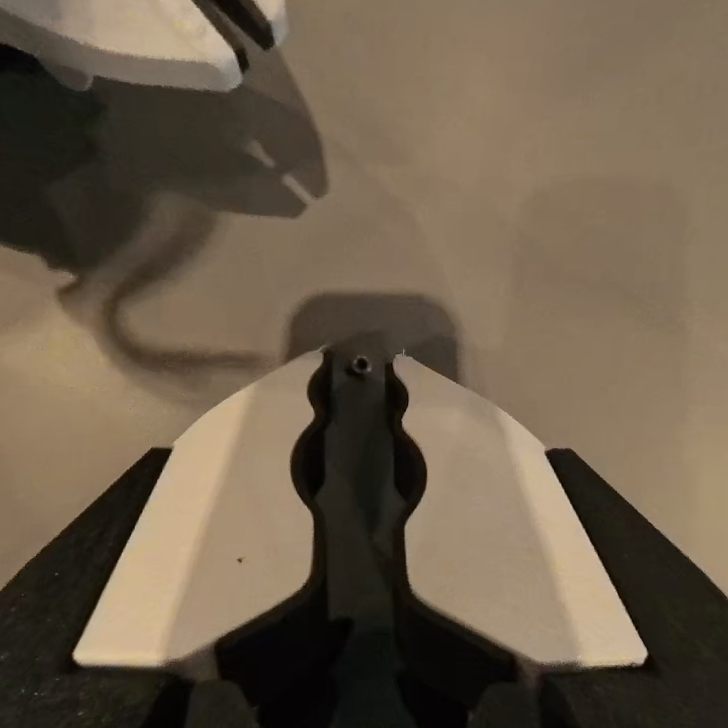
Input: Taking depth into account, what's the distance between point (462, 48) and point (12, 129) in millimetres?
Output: 149 mm
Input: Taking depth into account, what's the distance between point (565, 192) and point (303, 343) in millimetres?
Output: 96 mm
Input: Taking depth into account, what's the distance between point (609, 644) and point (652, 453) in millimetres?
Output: 98 mm
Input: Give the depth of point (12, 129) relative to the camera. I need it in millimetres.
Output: 178 mm
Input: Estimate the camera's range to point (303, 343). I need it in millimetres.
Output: 155 mm
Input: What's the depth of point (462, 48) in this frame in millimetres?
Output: 198 mm
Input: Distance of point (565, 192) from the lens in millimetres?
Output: 177 mm
